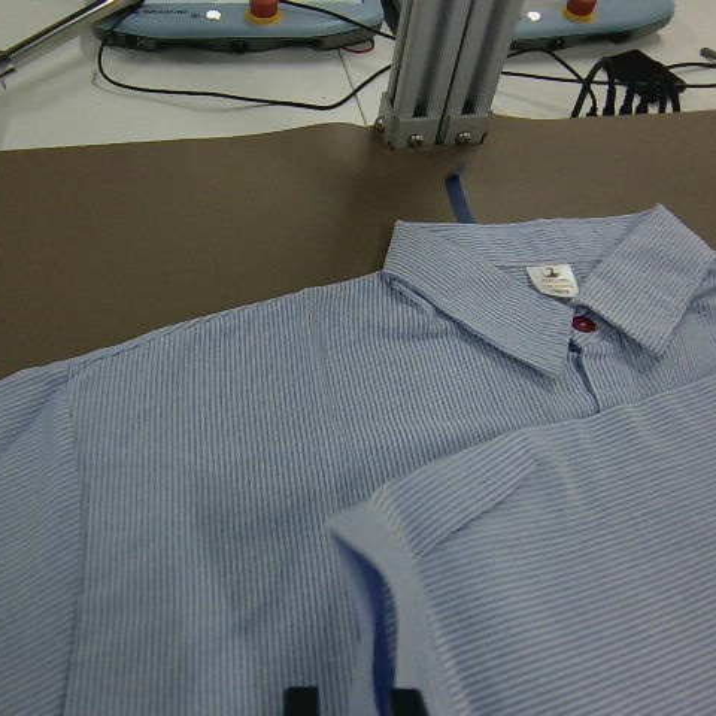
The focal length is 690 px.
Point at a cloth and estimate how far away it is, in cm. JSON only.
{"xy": [164, 473], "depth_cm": 30.6}
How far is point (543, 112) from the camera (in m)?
0.671
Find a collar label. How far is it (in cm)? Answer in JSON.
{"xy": [552, 279], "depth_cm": 38.8}
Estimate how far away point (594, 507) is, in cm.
30.5
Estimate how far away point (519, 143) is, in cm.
46.2
